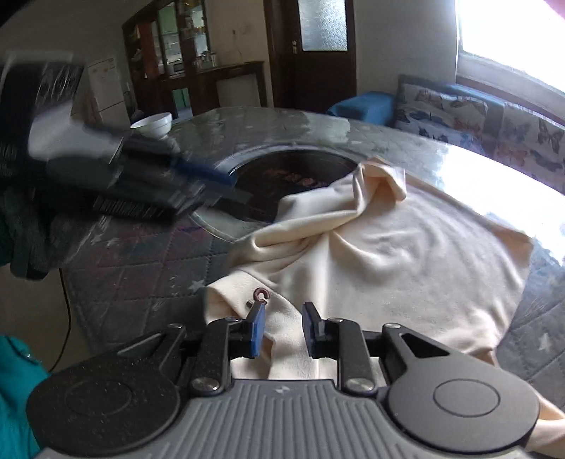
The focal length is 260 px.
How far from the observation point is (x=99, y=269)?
273 millimetres

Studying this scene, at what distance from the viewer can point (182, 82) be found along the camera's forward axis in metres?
1.86

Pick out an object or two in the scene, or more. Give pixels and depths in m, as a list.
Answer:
- patterned rug (141,268): 0.267 m
- white bowl (152,124): 0.594 m

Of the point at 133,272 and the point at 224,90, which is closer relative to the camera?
the point at 133,272

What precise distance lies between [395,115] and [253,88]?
153.0cm

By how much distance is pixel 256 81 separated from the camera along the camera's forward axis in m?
2.22

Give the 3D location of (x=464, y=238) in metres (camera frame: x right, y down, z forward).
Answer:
(0.208, -0.007, 0.248)

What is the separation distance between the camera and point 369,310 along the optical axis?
0.647ft

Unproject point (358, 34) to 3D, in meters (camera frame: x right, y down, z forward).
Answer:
(0.573, -1.586, 1.437)

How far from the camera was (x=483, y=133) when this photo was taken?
1179mm

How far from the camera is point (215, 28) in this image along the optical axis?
202.5 cm

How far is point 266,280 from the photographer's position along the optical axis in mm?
220

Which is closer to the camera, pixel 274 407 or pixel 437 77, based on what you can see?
pixel 274 407

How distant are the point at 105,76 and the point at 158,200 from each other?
4493 mm

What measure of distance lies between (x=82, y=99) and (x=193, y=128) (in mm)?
4065

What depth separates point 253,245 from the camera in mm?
236

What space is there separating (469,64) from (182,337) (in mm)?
2657

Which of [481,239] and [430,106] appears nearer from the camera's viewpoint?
[481,239]
